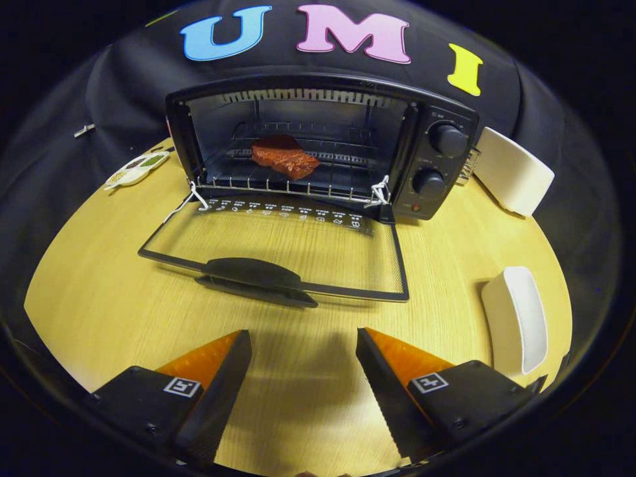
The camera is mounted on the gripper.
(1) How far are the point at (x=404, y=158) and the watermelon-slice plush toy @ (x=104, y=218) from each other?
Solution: I can't see the watermelon-slice plush toy here.
(2) Give a pixel on the black handle, and its distance along the optical axis in inches.
Solution: (x=254, y=273), 6.4 inches
(3) Which of the black toaster oven @ (x=440, y=165) and the point at (x=132, y=248) is at the greater distance from the camera?
Solution: The point at (x=132, y=248)
